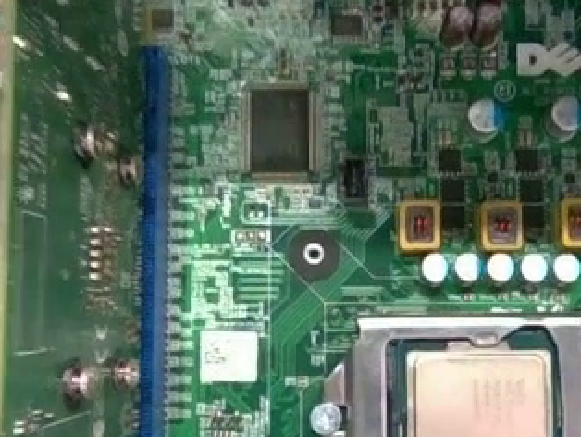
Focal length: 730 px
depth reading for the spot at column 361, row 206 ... 17.2 centimetres.
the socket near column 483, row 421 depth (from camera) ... 15.8 centimetres.
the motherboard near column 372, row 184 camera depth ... 17.3 centimetres.
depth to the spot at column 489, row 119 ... 16.4 centimetres.
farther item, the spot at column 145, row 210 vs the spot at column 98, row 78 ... The spot at column 145, row 210.
